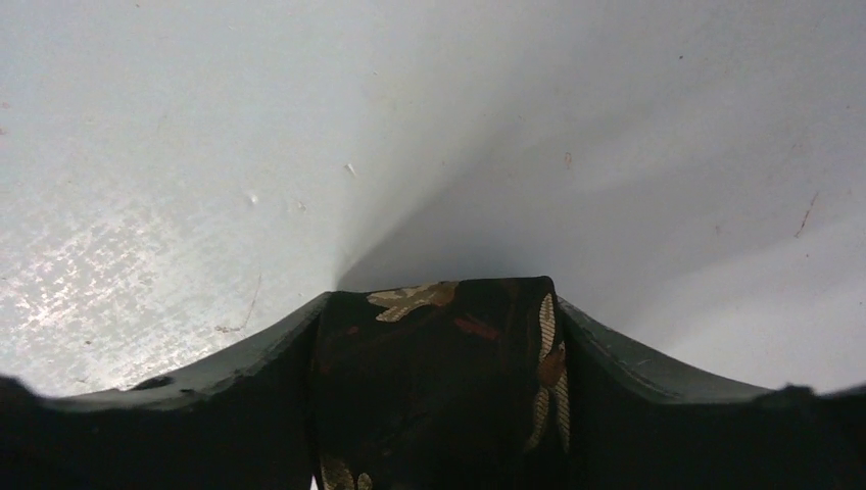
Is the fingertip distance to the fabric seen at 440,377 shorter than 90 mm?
yes
